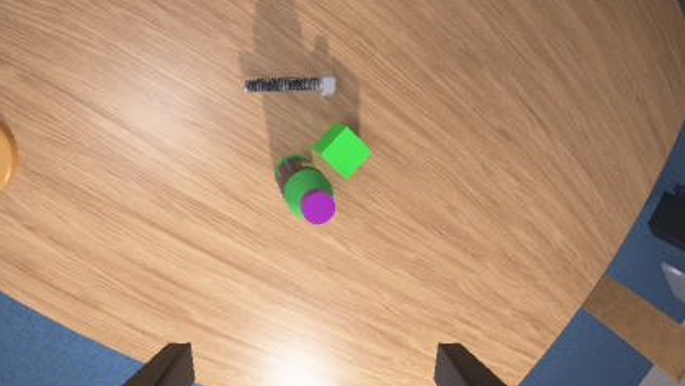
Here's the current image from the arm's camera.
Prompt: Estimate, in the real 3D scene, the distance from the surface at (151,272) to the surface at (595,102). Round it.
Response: 72 cm

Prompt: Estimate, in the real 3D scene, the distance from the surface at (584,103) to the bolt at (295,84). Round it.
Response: 47 cm

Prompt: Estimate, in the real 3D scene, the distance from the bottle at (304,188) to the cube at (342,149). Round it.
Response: 9 cm

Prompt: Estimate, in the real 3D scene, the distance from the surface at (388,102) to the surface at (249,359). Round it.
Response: 40 cm

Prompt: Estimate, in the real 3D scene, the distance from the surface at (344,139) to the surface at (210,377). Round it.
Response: 39 cm

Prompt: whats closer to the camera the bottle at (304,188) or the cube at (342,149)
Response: the bottle

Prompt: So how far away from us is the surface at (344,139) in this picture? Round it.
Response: 42 cm

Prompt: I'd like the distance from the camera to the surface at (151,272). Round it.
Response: 44 cm

